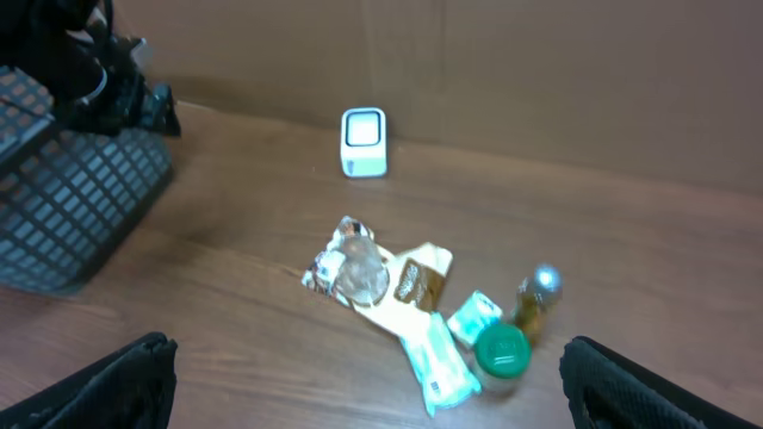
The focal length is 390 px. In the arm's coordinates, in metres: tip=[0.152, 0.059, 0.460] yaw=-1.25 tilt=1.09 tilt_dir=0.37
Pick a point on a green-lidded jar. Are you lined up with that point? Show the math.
Green-lidded jar: pixel (502, 346)
Where the gripper would land if it went straight down: below the picture
Error right in the picture ≈ 0.119 m
Error up in the picture ≈ 0.134 m
Picture right, in the arm's axes = (cos(yaw), sin(yaw)) = (cos(-1.25), sin(-1.25)) = (0.315, -0.949)
Picture up, in the arm's axes = (-sin(yaw), cos(yaw)) = (0.949, 0.315)
Move = error right * picture right + error up * picture up = 0.119 * (0.315, -0.949) + 0.134 * (0.949, 0.315) = (0.165, -0.071) m
Goal = tip + move = (0.152, 0.059) + (0.165, -0.071) = (0.317, -0.012) m
Distance to move = sqrt(0.165^2 + (-0.071)^2) = 0.180 m
Lined up (within 0.02 m)? 0.180 >= 0.02, so no
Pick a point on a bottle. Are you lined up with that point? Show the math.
Bottle: pixel (539, 293)
Where the gripper would land if it went straight down: below the picture
Error right in the picture ≈ 0.162 m
Error up in the picture ≈ 0.177 m
Picture right, in the arm's axes = (cos(yaw), sin(yaw)) = (cos(-1.25), sin(-1.25)) = (0.315, -0.949)
Picture up, in the arm's axes = (-sin(yaw), cos(yaw)) = (0.949, 0.315)
Move = error right * picture right + error up * picture up = 0.162 * (0.315, -0.949) + 0.177 * (0.949, 0.315) = (0.219, -0.098) m
Goal = tip + move = (0.152, 0.059) + (0.219, -0.098) = (0.371, -0.039) m
Distance to move = sqrt(0.219^2 + (-0.098)^2) = 0.240 m
Lined up (within 0.02 m)? 0.240 >= 0.02, so no
